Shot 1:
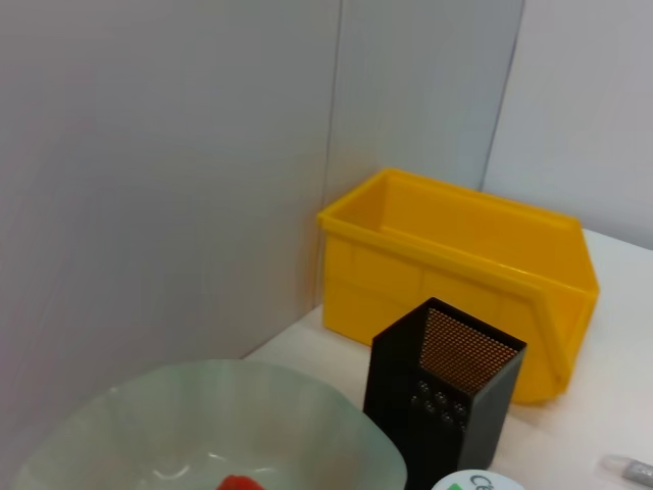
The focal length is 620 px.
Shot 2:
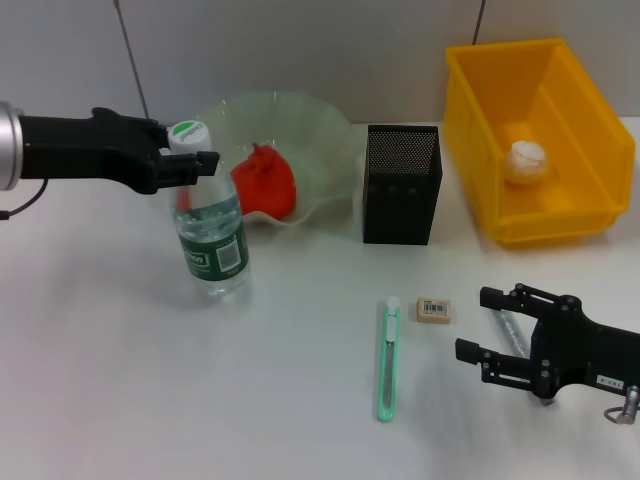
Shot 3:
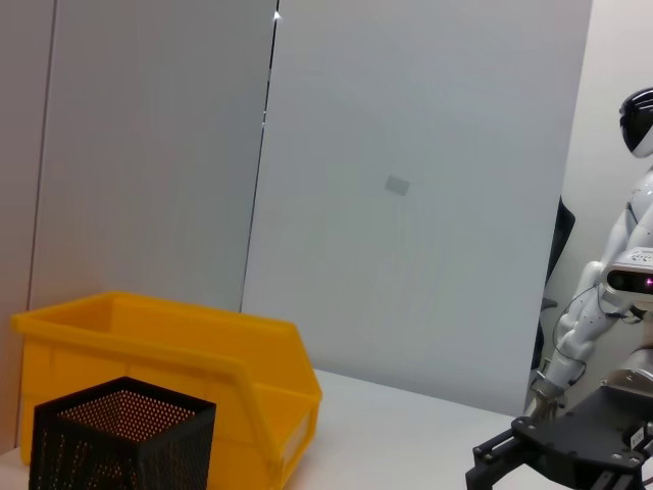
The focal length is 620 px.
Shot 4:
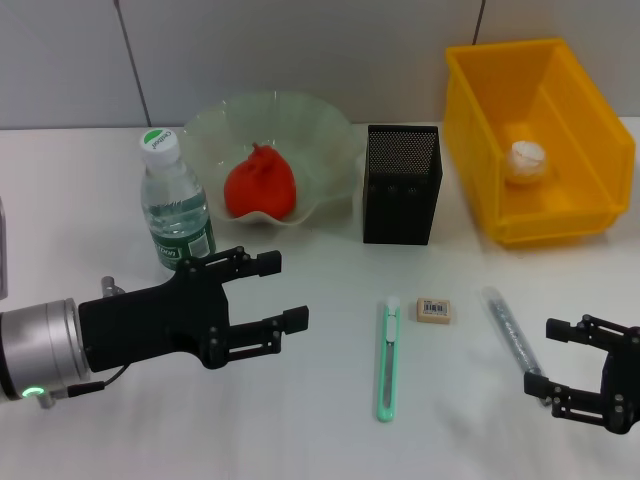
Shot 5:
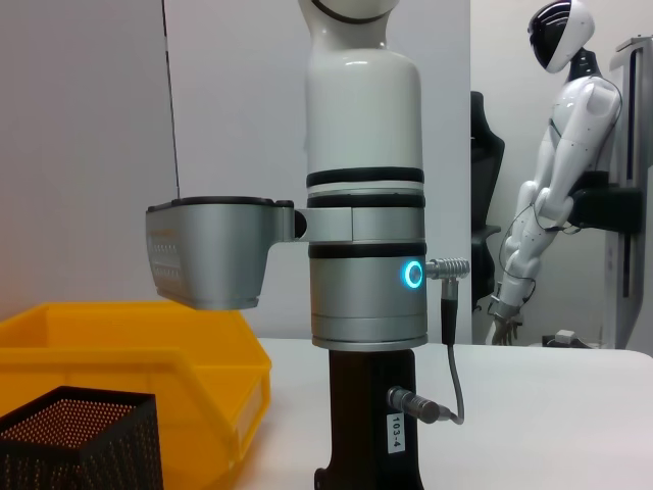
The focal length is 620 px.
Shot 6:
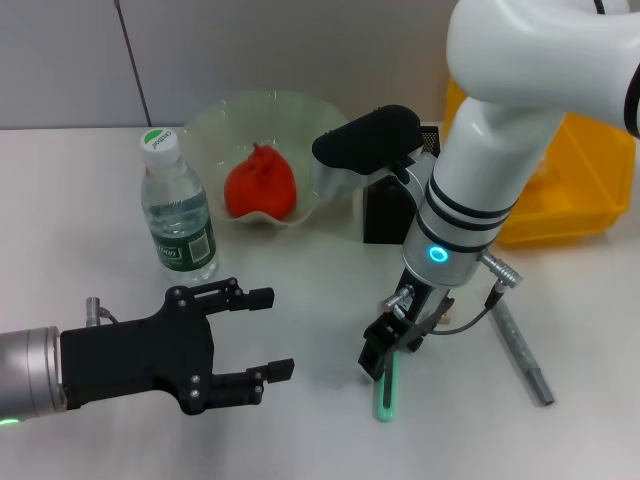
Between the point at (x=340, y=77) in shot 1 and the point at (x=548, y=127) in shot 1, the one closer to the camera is the point at (x=340, y=77) in shot 1.
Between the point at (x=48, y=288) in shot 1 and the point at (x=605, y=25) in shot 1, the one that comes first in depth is the point at (x=48, y=288) in shot 1.
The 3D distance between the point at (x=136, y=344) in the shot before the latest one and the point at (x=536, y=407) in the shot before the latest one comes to thirty-eight centimetres.
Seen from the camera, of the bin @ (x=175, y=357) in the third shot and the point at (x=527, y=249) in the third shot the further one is the point at (x=527, y=249) in the third shot.
